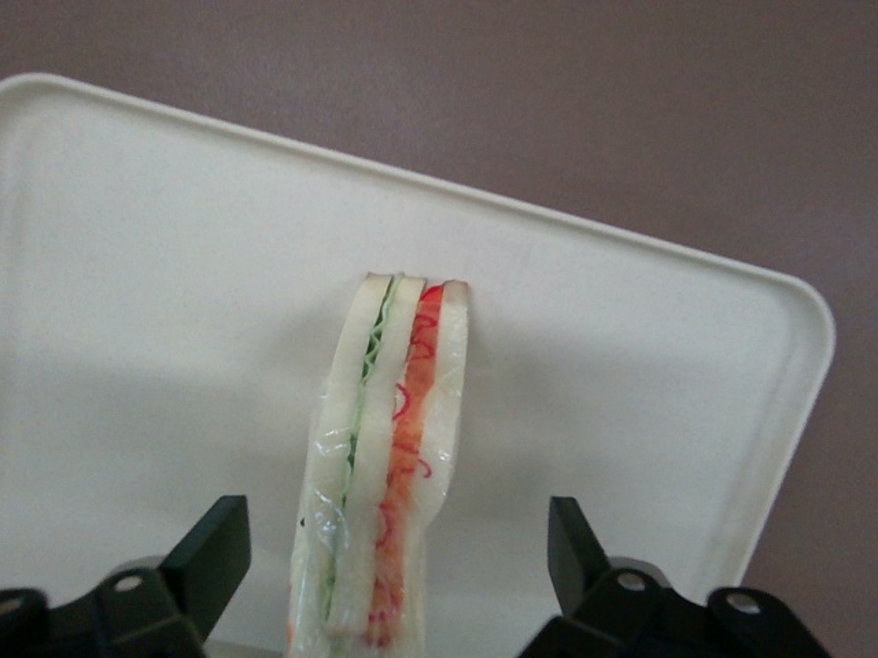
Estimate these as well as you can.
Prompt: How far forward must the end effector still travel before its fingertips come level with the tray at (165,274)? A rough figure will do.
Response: 8 cm.

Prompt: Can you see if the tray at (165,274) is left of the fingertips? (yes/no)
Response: Yes.

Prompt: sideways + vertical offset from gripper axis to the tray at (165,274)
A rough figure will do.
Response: Left by 11 cm; up by 7 cm.

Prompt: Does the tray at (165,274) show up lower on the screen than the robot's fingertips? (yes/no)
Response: No.

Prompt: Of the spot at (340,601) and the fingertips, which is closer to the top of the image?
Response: The fingertips.

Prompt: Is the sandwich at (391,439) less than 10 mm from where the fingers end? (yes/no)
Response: No.

